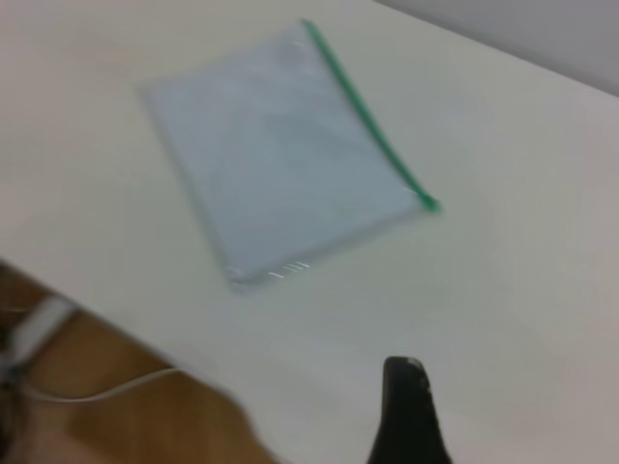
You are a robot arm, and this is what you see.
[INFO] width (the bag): 23.8 centimeters
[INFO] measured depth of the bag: 67.3 centimeters
